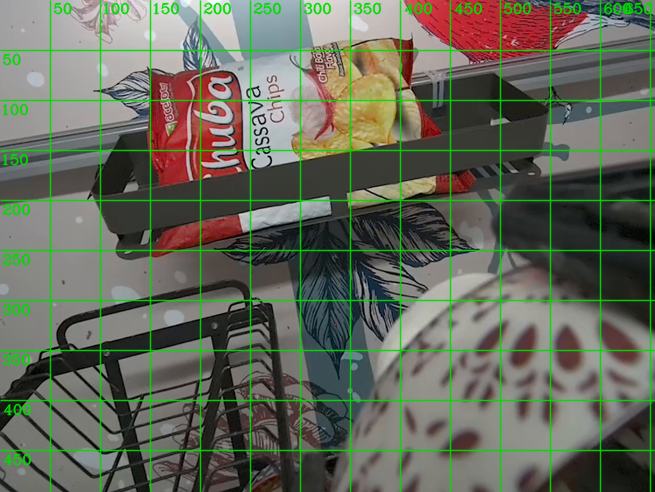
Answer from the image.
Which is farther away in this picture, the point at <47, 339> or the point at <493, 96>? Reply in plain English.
In this photo, of the point at <47, 339> and the point at <493, 96>, the more distant one is the point at <47, 339>.
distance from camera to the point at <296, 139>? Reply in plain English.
The depth of the point at <296, 139> is 38.8 cm.
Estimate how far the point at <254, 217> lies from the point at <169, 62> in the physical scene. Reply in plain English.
Between the point at <169, 62> and the point at <254, 217>, the distance is 23.9 cm.
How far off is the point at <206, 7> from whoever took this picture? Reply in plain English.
The camera depth at the point at <206, 7> is 48.0 cm.
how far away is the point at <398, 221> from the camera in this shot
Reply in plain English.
The point at <398, 221> has a depth from the camera of 55.9 cm.
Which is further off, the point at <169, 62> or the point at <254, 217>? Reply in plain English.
Out of the point at <169, 62> and the point at <254, 217>, the one further from the camera is the point at <169, 62>.
